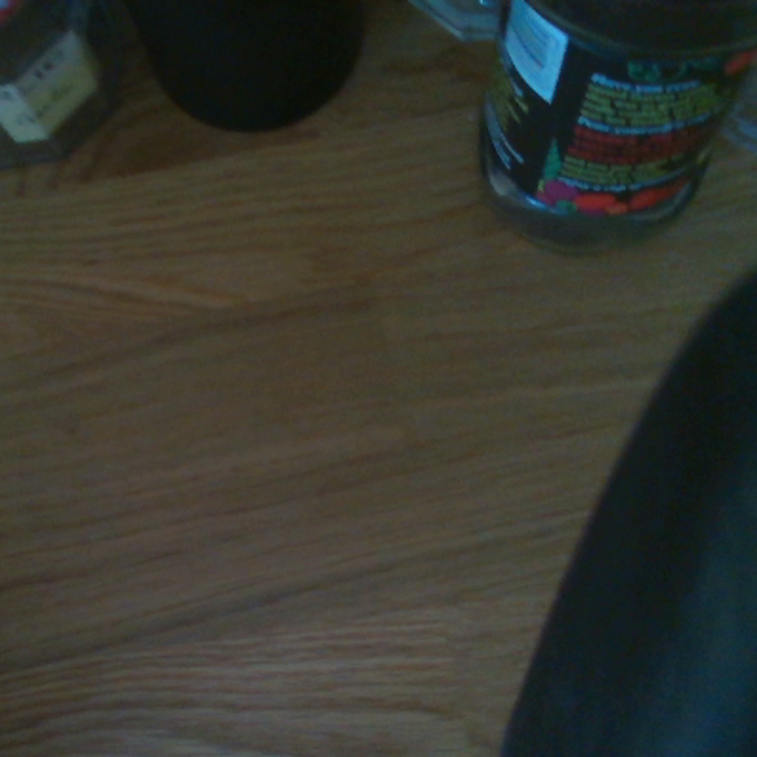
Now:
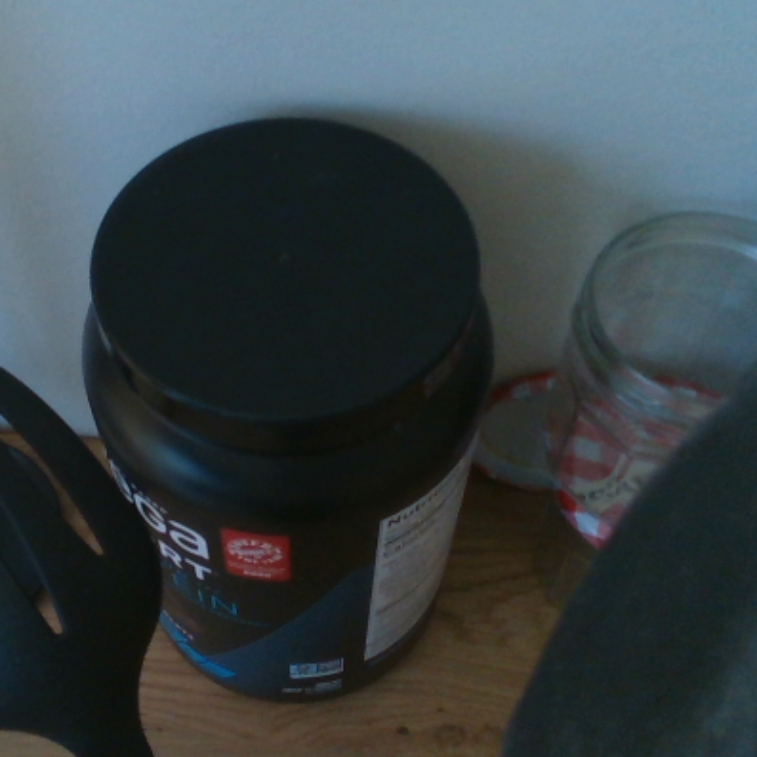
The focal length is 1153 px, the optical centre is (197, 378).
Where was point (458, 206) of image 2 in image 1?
out of view
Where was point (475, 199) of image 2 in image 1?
out of view
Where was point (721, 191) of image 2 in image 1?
out of view
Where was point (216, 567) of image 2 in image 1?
out of view
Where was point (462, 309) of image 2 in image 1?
out of view
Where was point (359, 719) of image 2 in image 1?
out of view
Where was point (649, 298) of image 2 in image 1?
out of view
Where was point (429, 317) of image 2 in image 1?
out of view
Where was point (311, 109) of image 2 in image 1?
out of view
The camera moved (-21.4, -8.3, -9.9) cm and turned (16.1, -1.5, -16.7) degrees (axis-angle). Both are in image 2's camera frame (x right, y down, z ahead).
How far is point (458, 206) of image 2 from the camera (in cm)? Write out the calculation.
Match in image 1: out of view, so can't triangulate
Depth by eye ≈ 35.5 cm
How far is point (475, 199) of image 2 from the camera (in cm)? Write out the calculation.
Match in image 1: out of view, so can't triangulate
Depth by eye ≈ 43.0 cm
